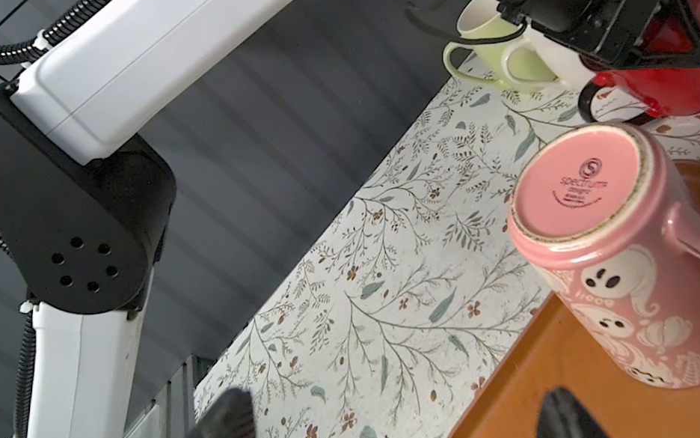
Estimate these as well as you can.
1. Does pixel (326, 420) lie farther from the camera than pixel (626, 111)?
Options: No | Yes
Yes
2. I'd like the distance from the camera to pixel (127, 223).
Options: 29.5 cm | 20.6 cm | 42.0 cm
29.5 cm
3. Can you measure pixel (626, 111) to pixel (427, 250)?
Options: 45.9 cm | 22.4 cm
22.4 cm
4. Camera-to-pixel (458, 170) range?
Options: 80.6 cm | 55.3 cm
55.3 cm
